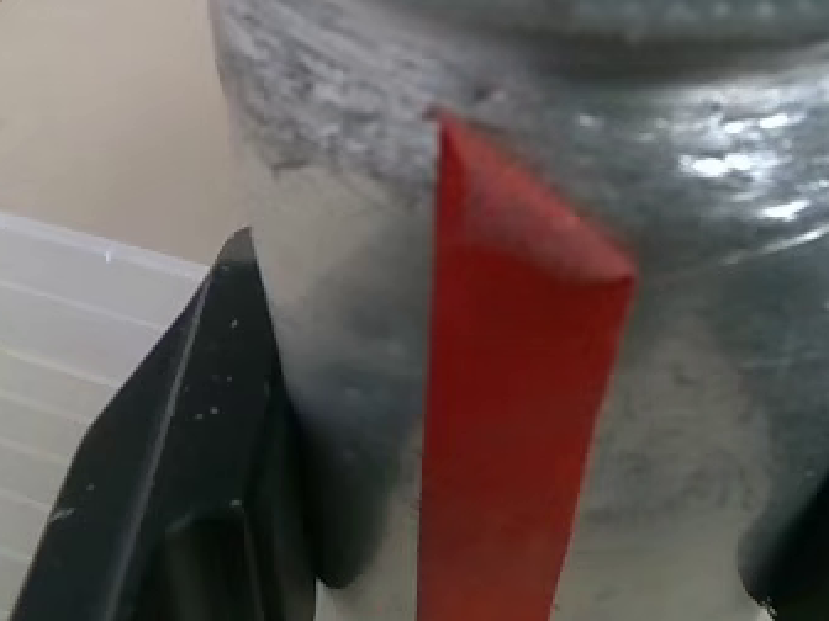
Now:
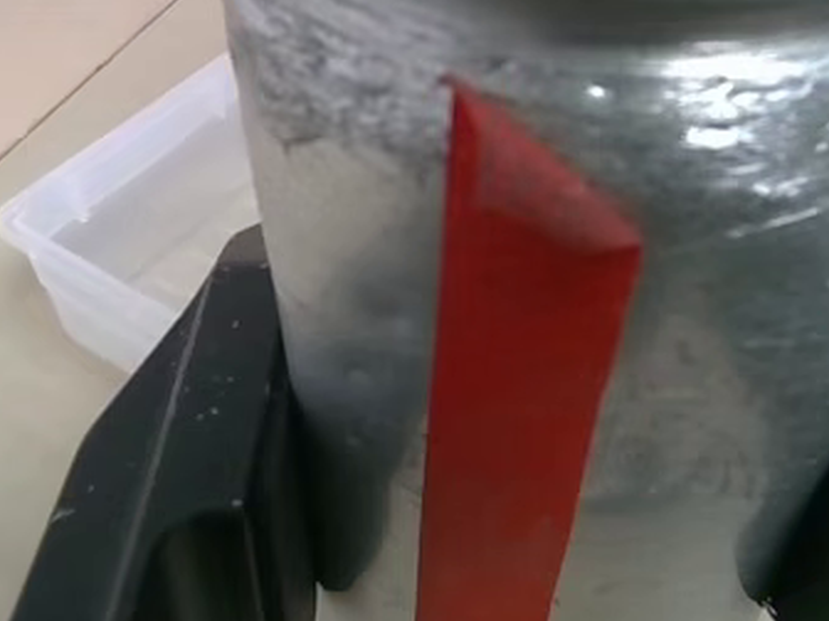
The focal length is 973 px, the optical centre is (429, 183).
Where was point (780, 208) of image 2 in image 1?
moved
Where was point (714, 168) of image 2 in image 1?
moved
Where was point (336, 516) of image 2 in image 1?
on the gripper
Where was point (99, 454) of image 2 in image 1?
on the gripper
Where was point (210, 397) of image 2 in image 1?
on the gripper
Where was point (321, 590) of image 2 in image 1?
moved
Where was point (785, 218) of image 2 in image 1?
moved
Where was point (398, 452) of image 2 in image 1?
on the gripper
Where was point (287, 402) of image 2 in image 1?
on the gripper
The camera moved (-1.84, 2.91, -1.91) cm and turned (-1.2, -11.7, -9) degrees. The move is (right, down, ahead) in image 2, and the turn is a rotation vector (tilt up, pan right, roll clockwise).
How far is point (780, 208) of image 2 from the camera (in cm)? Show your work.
Match in image 1: it moved, so can't triangulate
Depth by eye ≈ 5.3 cm
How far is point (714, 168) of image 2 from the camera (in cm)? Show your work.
Match in image 1: it moved, so can't triangulate
Depth by eye ≈ 5.3 cm
